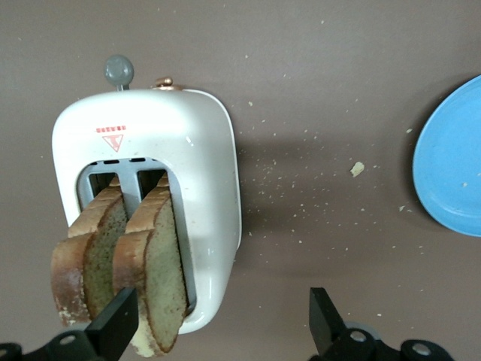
Q1. the move, not forward, that aims the claw at the bread slice at 147,265, in centimeters? Number only. Use signs: + is left and down.
A1. +5.0, -1.0

Q2. Tell me which is closer to the gripper: the toaster or the blue plate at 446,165.
A2. toaster

Q3. How far is the bread slice at 147,265 in front of your fingers, counting only the direction they point, in centimeters? Number only.
A3. 1.8

